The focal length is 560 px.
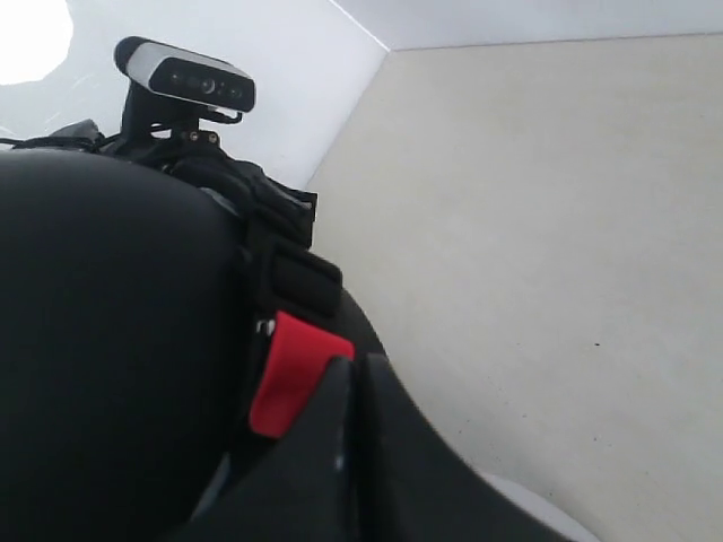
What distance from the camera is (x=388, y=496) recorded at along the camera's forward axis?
2.72 inches

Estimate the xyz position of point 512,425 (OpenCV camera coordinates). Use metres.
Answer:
(0.111, 0.131, 0.409)

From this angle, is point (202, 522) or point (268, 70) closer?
point (202, 522)

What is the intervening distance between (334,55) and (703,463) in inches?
30.60

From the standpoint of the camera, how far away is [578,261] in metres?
0.432

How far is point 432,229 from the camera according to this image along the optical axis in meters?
0.610

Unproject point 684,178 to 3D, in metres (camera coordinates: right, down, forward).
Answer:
(0.226, -0.047, 0.393)

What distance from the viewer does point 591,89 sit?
0.511 metres

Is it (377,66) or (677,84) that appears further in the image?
(377,66)

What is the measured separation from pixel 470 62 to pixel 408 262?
0.289 metres

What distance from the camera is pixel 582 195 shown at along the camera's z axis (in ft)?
1.508

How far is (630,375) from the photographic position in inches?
14.07

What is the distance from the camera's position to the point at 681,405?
32.5 cm

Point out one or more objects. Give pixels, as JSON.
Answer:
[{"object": "helmet", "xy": [113, 339]}]

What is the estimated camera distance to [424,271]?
58.5cm

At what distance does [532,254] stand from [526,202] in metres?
0.060

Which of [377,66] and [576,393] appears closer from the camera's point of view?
[576,393]

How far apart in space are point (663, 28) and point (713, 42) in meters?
0.041
